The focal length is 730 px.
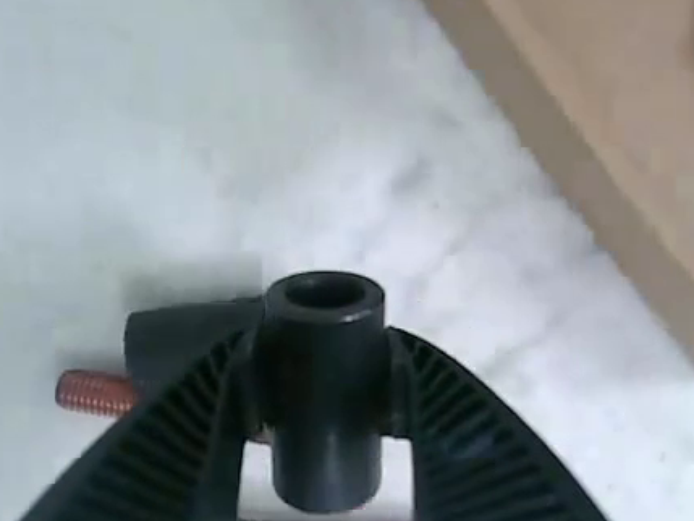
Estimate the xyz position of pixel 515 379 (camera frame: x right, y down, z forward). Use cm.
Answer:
(4.1, 2.9, 17.7)

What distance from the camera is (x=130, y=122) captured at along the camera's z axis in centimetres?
16.3

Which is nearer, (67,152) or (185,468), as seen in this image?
(185,468)

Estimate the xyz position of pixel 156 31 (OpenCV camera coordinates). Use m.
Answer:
(-0.042, -0.050, 0.161)

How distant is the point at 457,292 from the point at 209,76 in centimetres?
7.6

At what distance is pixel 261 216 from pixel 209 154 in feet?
0.059

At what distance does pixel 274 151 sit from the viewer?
166 millimetres

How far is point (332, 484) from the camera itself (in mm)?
123

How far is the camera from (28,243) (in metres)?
0.165

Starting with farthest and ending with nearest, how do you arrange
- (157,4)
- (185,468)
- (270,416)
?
(157,4) → (270,416) → (185,468)

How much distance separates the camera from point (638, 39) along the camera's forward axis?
16.7cm

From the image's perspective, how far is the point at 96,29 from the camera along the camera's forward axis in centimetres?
16.0

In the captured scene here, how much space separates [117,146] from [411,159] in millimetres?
66

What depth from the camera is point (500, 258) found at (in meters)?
0.173

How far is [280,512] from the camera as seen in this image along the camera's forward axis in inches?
7.02

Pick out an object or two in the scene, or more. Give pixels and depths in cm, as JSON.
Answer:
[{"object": "black sleeve", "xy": [324, 421], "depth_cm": 11.9}, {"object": "box", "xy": [583, 193], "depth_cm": 15.7}, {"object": "table", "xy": [15, 72], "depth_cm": 16.0}]

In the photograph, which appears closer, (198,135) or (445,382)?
(445,382)

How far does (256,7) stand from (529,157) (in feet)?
0.233
